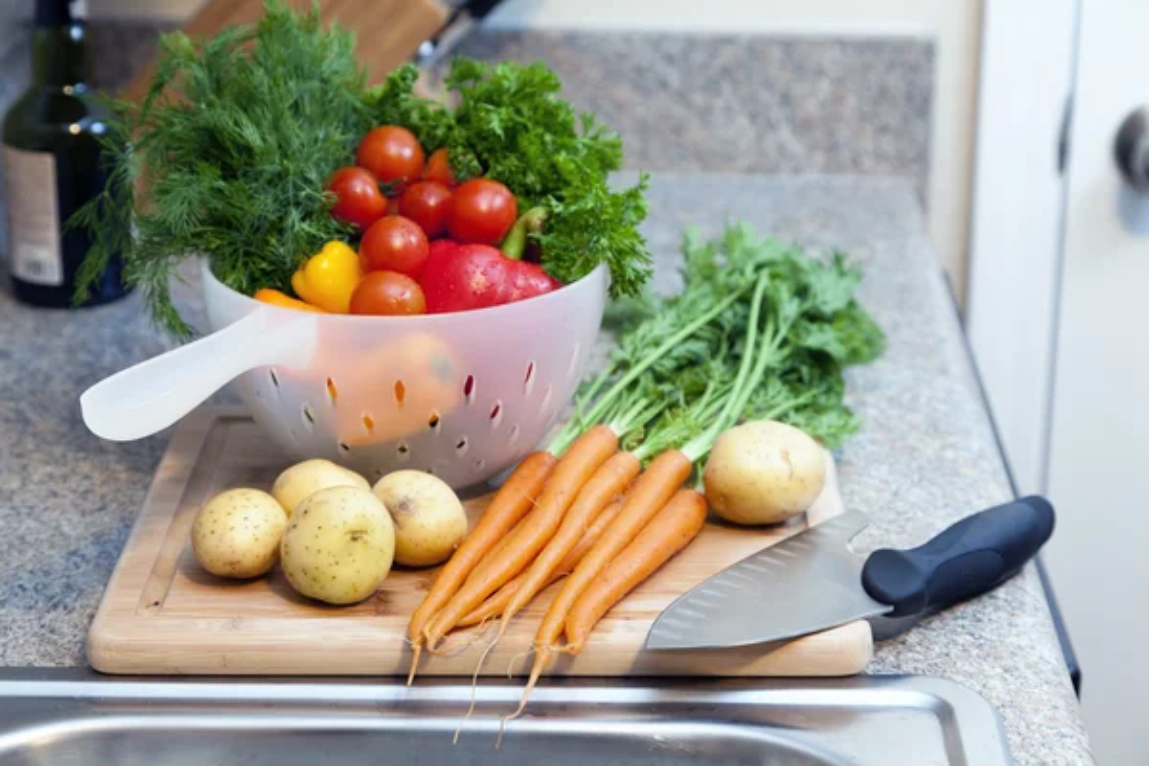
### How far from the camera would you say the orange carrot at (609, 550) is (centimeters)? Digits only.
121.4

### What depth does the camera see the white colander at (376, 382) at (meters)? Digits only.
1.226

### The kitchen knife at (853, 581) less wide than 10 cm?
Yes

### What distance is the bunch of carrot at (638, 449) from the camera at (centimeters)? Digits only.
133.2

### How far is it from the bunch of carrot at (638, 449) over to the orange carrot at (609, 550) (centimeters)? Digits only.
13.1

